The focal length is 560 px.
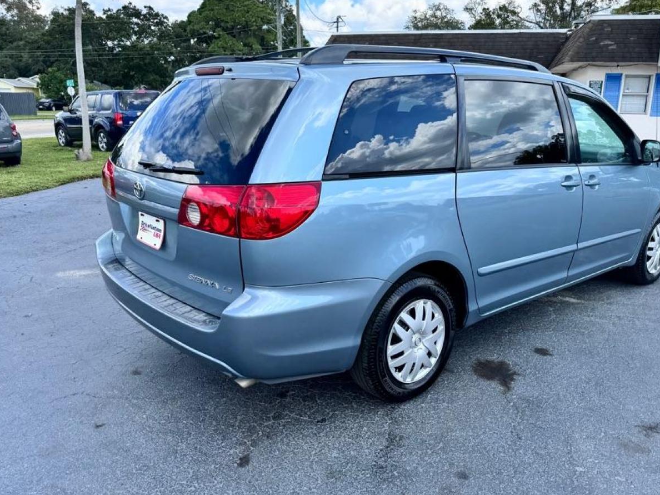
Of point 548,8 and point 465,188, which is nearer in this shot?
point 465,188

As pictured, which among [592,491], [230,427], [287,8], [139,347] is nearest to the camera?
[592,491]

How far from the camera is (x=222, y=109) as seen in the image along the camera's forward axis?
2.66 m

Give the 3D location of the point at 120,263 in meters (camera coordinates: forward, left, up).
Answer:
(3.24, 1.21, -0.09)

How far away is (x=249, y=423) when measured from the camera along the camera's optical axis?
111 inches

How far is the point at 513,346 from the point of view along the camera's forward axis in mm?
3688

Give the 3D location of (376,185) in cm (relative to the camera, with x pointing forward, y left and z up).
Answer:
(258, -22, 29)

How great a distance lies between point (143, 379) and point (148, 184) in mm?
1196

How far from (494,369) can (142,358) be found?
85.9 inches

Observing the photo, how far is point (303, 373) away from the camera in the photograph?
8.38 feet

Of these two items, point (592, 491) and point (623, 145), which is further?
point (623, 145)

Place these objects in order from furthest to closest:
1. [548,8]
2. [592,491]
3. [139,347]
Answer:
[548,8] → [139,347] → [592,491]

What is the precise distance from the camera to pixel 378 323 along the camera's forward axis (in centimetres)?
268

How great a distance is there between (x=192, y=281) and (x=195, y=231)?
0.26 m

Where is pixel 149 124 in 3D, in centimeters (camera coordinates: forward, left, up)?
(309, 100, 68)

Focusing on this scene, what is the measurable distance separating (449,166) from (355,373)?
1.18 metres

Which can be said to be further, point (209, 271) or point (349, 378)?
point (349, 378)

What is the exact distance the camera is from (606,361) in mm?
3446

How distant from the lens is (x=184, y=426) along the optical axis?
2792mm

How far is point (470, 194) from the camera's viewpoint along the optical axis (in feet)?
9.70

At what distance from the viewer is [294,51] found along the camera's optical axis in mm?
3343

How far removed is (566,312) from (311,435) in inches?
99.1

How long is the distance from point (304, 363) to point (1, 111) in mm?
12575
